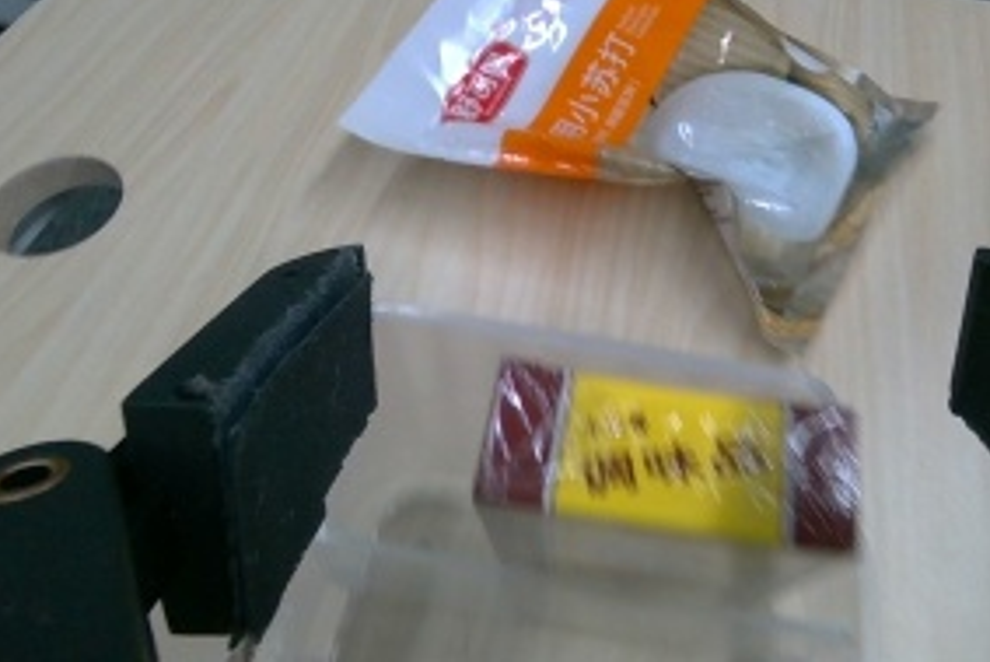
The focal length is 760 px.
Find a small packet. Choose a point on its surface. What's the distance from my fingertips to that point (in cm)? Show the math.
Where the fingertips would meet: pixel (663, 292), depth ≈ 11.4 cm
Small packet: pixel (585, 68), depth ≈ 31.0 cm
Ahead = object depth − fingertip depth = 31.0 − 11.4 = 19.6 cm
Right of the fingertips ≈ -1.5 cm
Down from the fingertips ≈ -7.8 cm
Distance = √(ahead² + right² + down²) = √(19.6² + (-1.5)² + (-7.8)²) = 21.1 cm
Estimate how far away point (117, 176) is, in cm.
30.6
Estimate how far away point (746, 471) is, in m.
0.120
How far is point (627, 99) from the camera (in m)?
0.306
